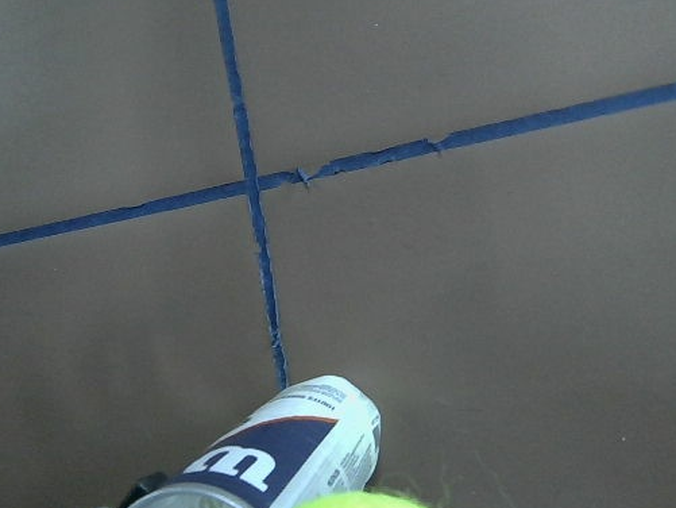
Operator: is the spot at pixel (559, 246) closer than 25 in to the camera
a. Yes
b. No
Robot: a.
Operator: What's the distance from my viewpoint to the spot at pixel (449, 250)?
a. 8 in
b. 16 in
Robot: b.
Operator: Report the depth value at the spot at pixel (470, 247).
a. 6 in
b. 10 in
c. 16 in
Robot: c.
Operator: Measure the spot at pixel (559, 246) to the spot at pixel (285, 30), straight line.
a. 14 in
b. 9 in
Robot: b.
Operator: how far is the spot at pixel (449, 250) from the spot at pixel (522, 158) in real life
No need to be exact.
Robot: 3 in
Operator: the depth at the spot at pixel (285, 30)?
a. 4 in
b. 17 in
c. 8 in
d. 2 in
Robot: b.
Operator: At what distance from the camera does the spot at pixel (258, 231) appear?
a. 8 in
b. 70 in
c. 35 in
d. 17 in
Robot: d.
